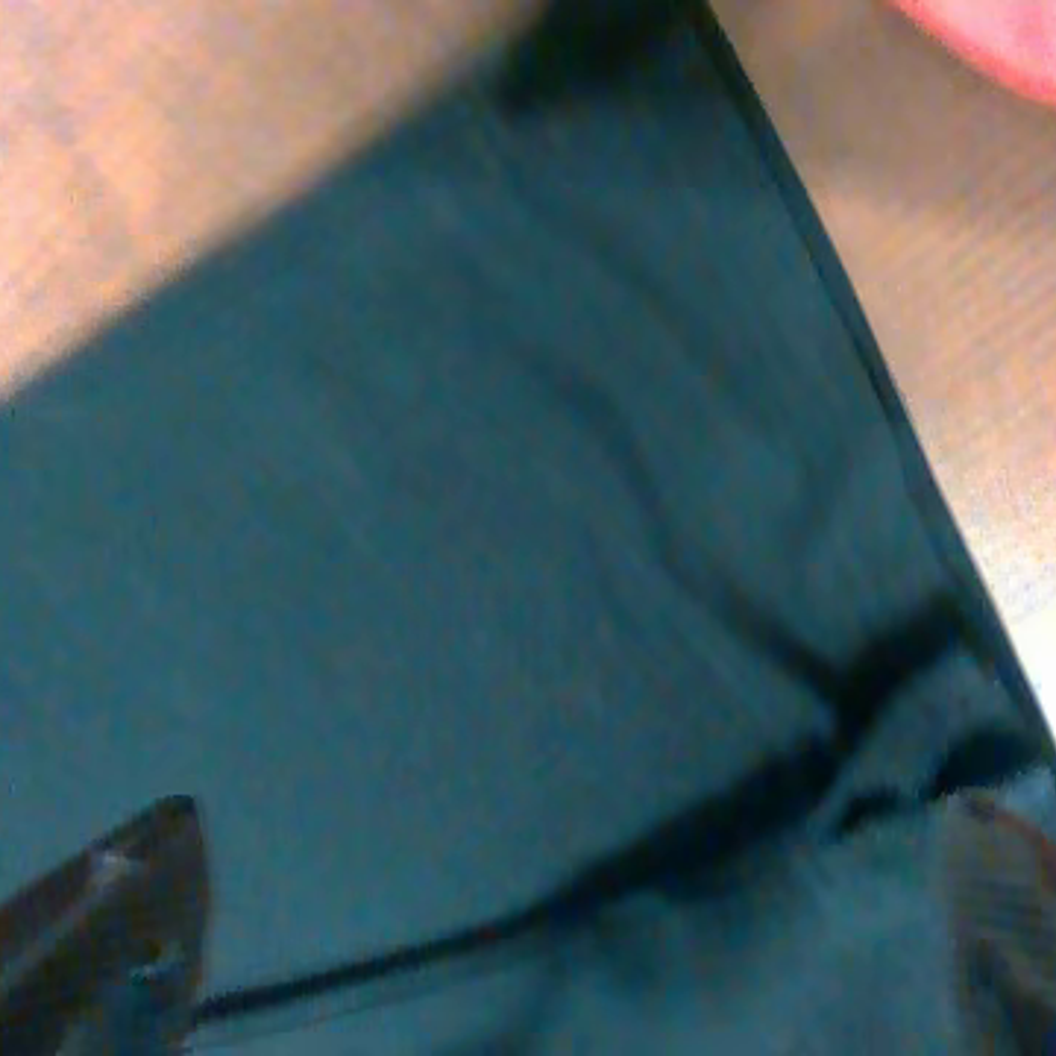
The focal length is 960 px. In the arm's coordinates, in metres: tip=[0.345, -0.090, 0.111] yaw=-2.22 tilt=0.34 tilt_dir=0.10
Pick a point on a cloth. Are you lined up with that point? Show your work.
Cloth: pixel (444, 558)
Spot straight below the gripper: (696, 582)
Offset right in the image: about -0.061 m
Offset up in the image: about 0.003 m
Image right, in the arm's axes = (cos(yaw), sin(yaw)) = (cos(-2.22), sin(-2.22)) = (-0.605, -0.797)
Image up, in the arm's axes = (-sin(yaw), cos(yaw)) = (0.797, -0.605)
Move = offset right * image right + offset up * image up = -0.061 * (-0.605, -0.797) + 0.003 * (0.797, -0.605) = (0.039, 0.047) m
Goal = tip + move = (0.345, -0.090) + (0.039, 0.047) = (0.384, -0.043) m
Length of the move = sqrt(0.039^2 + 0.047^2) = 0.061 m
Lined up (within 0.02 m)? 0.061 >= 0.02, so no
